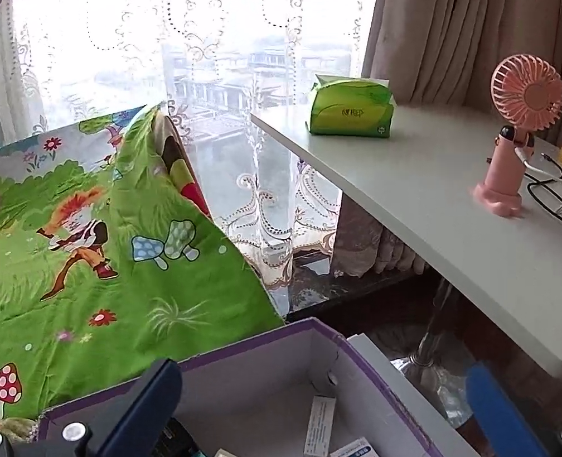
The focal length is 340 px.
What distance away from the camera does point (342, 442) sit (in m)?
0.30

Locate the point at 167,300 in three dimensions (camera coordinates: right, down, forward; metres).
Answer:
(-0.120, 0.072, 0.340)

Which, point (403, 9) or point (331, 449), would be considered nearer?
point (331, 449)

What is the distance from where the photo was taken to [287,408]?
0.35 metres

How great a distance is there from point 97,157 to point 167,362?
63.7 cm

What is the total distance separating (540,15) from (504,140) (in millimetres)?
821

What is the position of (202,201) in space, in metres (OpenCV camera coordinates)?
(-0.099, -0.035, 0.425)

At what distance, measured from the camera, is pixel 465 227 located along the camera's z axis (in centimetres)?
30.7

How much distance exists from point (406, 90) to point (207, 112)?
488mm

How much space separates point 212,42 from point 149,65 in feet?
0.49

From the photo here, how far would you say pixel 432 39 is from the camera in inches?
27.12

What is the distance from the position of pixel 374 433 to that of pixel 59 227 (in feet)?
1.83

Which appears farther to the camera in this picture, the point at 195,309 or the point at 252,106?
the point at 252,106

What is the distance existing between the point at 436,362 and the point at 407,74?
0.81 meters

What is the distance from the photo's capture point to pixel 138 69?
2.181 ft

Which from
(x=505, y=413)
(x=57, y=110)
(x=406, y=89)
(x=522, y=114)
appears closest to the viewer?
(x=505, y=413)

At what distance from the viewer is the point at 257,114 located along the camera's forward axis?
64.2 cm

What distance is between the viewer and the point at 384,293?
3.768 feet

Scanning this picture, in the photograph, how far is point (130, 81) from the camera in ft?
2.20

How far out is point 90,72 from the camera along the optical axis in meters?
0.62

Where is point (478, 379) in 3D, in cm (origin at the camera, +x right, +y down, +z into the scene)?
(6.2, 4.7, 8.8)

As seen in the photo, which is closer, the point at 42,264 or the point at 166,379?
the point at 166,379

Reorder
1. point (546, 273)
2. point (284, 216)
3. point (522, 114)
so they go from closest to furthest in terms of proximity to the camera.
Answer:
point (546, 273) → point (522, 114) → point (284, 216)
